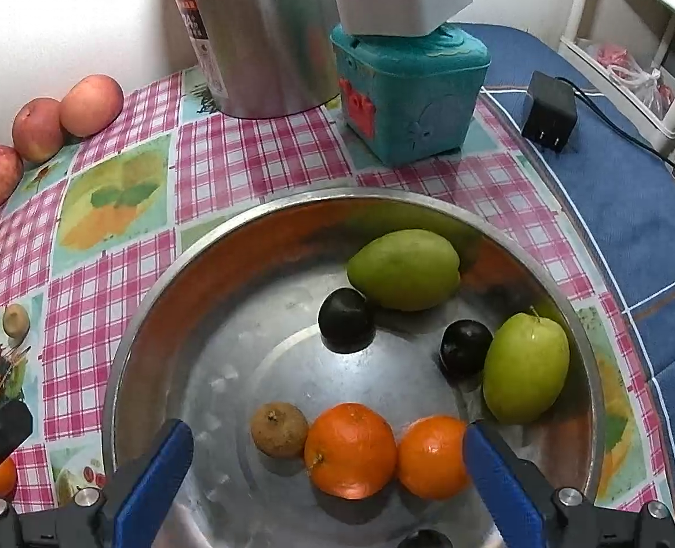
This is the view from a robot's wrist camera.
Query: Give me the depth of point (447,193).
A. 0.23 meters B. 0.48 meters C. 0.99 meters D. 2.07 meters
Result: A. 0.23 meters
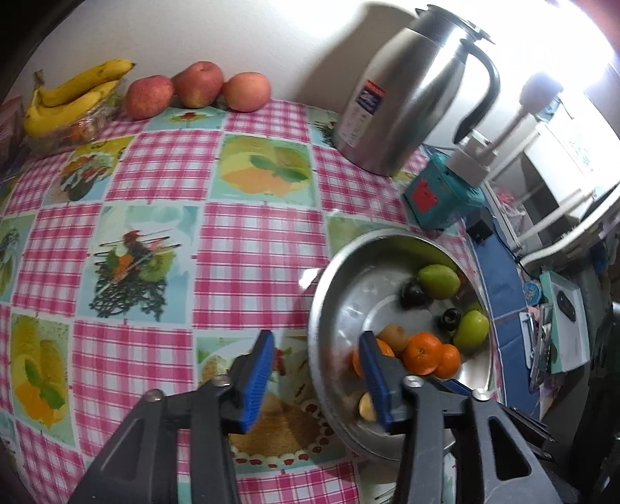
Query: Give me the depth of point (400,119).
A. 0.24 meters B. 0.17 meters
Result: A. 0.24 meters
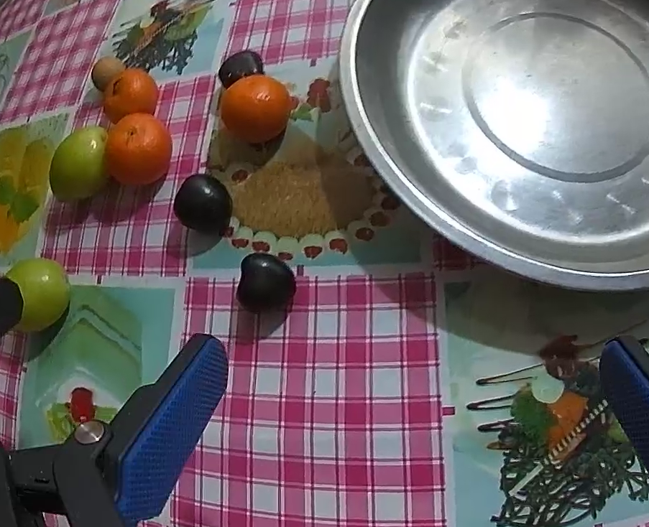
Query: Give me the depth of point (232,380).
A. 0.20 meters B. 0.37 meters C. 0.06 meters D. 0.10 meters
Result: A. 0.20 meters
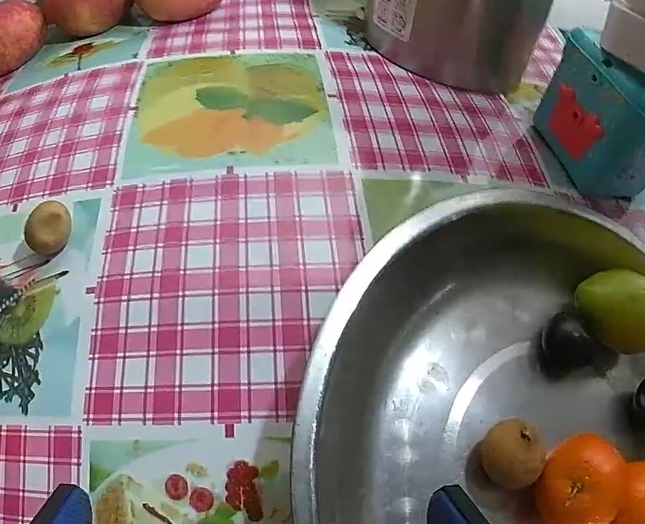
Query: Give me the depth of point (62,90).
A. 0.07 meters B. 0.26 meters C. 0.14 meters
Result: B. 0.26 meters
